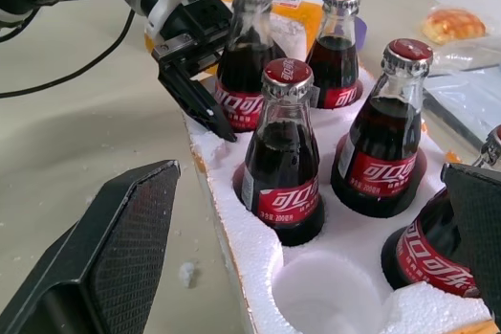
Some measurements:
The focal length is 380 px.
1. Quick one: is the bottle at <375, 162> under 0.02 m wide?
no
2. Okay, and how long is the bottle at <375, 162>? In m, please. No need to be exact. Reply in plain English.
Roughly 0.12 m.
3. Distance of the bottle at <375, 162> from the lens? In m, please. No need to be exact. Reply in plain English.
0.25 m, roughly.
